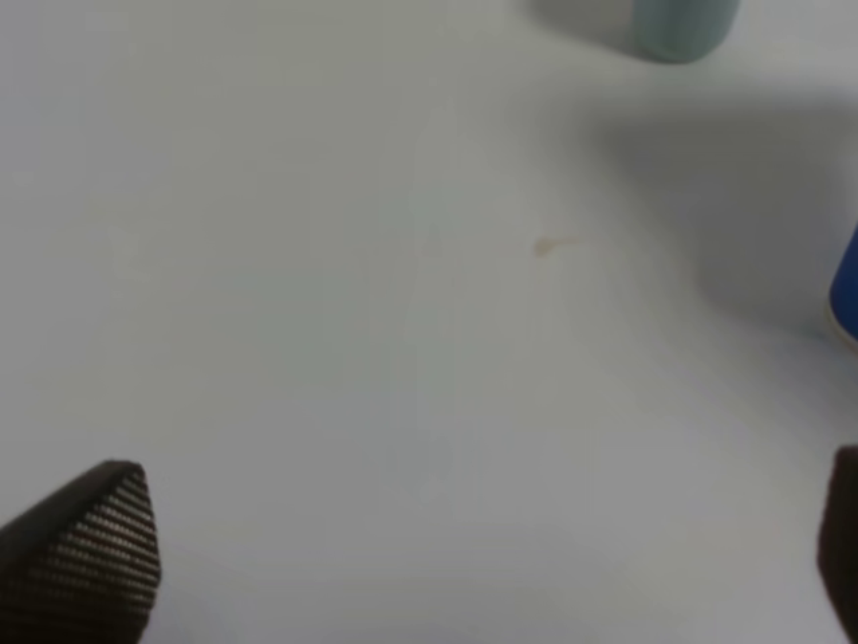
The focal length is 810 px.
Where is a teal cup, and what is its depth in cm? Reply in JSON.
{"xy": [675, 30], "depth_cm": 49.6}
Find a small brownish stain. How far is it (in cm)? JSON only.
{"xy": [546, 244], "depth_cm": 44.4}
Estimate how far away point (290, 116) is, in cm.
51.1
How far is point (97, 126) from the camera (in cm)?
51.3
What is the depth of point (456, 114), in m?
0.507
